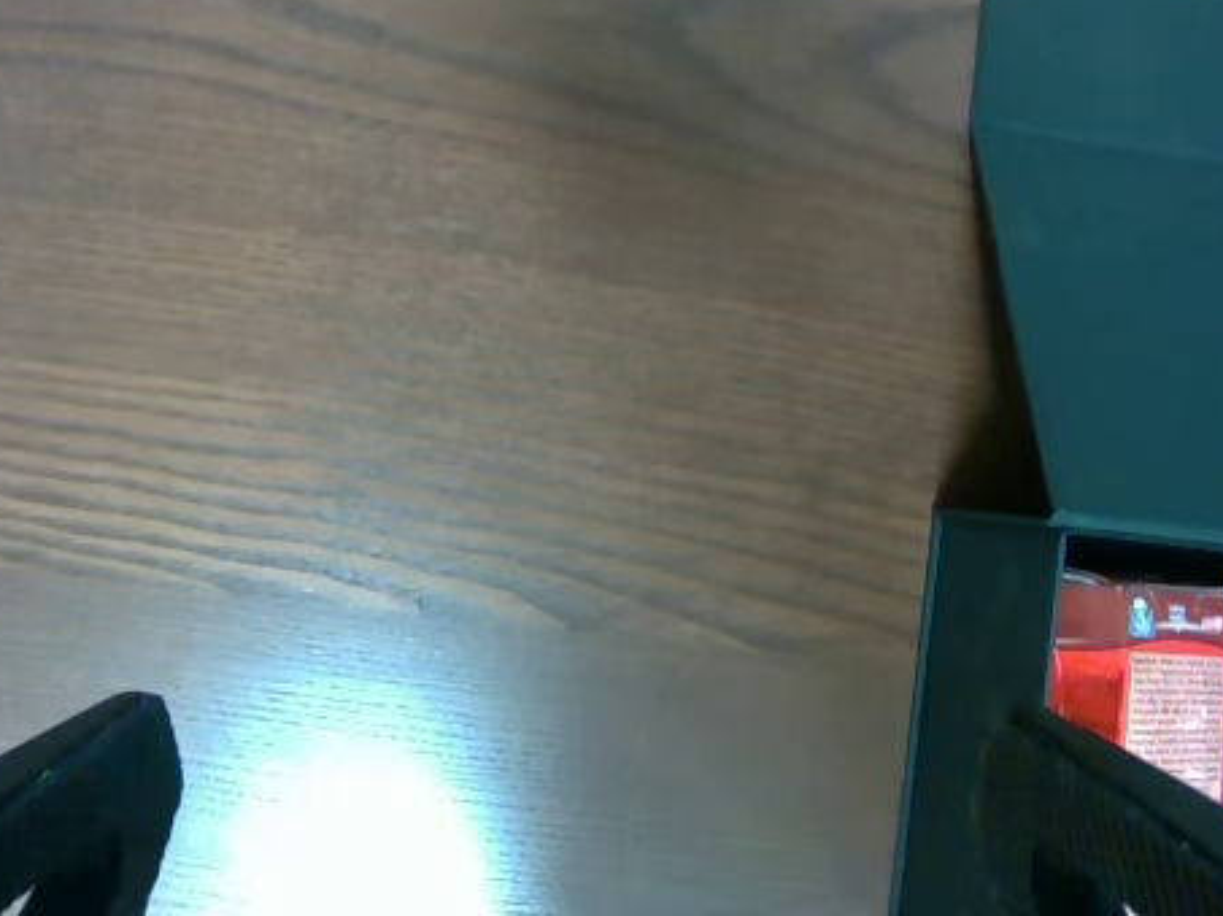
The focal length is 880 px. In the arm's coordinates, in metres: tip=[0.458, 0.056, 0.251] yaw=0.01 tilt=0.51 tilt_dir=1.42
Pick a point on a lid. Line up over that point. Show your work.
Lid: at (1191, 109)
Spot straight below the gripper: (507, 547)
Offset right in the picture ≈ 0.294 m
Offset up in the picture ≈ 0.192 m
Picture right, in the arm's axes = (cos(yaw), sin(yaw)) = (cos(0.01), sin(0.01)) = (1.000, 0.010)
Picture up, in the arm's axes = (-sin(yaw), cos(yaw)) = (-0.010, 1.000)
Move = offset right * picture right + offset up * picture up = 0.294 * (1.000, 0.010) + 0.192 * (-0.010, 1.000) = (0.292, 0.195) m
Goal = tip + move = (0.458, 0.056) + (0.292, 0.195) = (0.750, 0.251) m
Length of the move = sqrt(0.292^2 + 0.195^2) = 0.351 m
Already lined up (within 0.02 m)? 0.351 >= 0.02, so no
